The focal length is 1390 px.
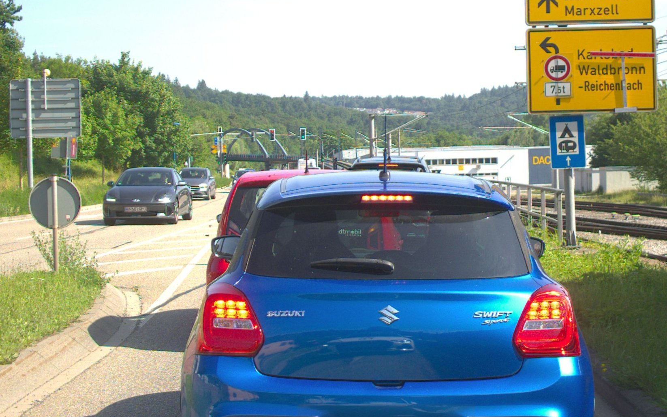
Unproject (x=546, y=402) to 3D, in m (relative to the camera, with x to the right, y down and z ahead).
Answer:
(0.84, 0.76, 5.47)

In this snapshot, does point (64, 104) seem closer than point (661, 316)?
No

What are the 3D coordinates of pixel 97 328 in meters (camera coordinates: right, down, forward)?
(-2.01, 1.02, 11.85)

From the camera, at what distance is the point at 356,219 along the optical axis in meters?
5.62

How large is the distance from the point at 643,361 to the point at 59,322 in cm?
487

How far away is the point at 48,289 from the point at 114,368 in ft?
12.3

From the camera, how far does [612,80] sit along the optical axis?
63.5ft

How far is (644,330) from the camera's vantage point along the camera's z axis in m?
11.0

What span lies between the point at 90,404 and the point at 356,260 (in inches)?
150

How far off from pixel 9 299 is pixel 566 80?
31.0 ft

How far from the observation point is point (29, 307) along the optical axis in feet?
40.8

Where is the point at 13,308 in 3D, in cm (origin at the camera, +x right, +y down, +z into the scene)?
(-281, 88, 1223)

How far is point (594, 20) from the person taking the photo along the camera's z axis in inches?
762

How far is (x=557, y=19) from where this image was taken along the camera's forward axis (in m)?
19.4

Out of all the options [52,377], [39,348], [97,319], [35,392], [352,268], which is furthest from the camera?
[97,319]

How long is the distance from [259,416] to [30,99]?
2231 inches

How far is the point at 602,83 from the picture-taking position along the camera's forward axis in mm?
19368

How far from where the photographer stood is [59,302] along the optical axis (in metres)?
12.9

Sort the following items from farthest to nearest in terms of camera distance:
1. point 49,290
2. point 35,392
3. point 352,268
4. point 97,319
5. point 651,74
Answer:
1. point 651,74
2. point 49,290
3. point 97,319
4. point 35,392
5. point 352,268

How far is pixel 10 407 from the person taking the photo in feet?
28.3

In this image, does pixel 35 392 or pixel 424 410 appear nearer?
pixel 424 410

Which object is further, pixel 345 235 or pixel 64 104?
pixel 64 104

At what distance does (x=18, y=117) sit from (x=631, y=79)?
4931cm
